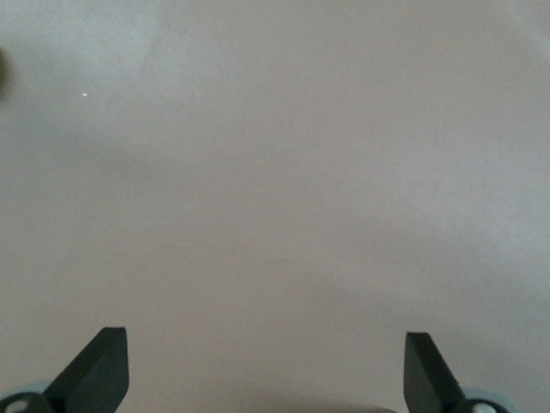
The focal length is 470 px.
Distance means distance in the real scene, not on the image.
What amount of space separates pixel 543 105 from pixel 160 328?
1.483 feet

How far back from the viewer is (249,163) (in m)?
0.472

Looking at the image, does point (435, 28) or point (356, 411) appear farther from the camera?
point (356, 411)

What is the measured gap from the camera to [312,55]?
457 mm

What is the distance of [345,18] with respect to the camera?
451 millimetres

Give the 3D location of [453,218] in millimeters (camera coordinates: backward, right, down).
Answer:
(-474, 183, 12)

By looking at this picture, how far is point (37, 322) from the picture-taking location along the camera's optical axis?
500 millimetres

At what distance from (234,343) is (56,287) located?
0.628 feet

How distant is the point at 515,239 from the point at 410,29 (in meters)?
0.240

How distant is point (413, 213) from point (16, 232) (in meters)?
0.403

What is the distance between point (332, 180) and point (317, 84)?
9.7 cm

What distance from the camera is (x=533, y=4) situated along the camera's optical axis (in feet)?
1.453

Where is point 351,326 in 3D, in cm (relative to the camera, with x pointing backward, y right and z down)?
(-49.2, 8.0, 12.3)

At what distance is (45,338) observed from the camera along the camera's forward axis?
50.2 cm

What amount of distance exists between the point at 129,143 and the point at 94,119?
1.65 inches

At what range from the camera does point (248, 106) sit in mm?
465

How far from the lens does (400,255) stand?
481 millimetres

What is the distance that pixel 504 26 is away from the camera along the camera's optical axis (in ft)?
1.468

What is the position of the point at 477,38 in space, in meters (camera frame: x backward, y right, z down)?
(-0.450, 0.202, -0.168)

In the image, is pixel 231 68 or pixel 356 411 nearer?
pixel 231 68

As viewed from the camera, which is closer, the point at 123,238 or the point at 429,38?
the point at 429,38
